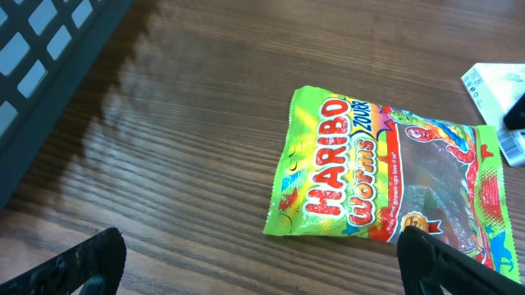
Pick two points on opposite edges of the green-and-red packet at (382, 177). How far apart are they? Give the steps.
True size ~ 17.7 cm
Edges: (281, 158), (505, 201)
Size in pixels = sqrt((505 - 281)**2 + (201 - 158)**2) = 228 px
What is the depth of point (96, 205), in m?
0.194
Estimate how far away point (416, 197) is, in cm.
17.8
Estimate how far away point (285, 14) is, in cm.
31.3
